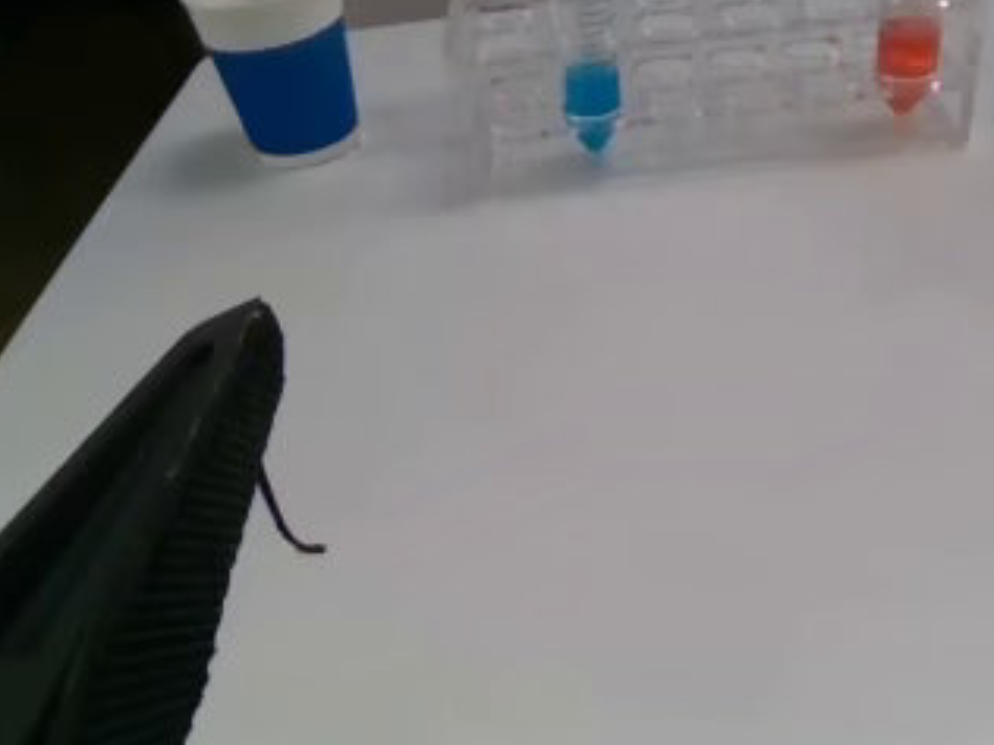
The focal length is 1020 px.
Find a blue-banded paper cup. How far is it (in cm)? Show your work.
Position in the image: (309, 111)
Edges: (218, 67), (346, 51)
Apparent size = sqrt((346 - 218)**2 + (67 - 51)**2) = 129 px
Physical size ~ 6.3 cm
Depth = focal length * physical size / apparent size = 1020 * 6.3 / 129 = 49.8 cm
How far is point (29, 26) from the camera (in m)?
3.114
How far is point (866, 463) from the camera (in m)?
0.331
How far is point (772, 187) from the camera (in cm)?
46.3
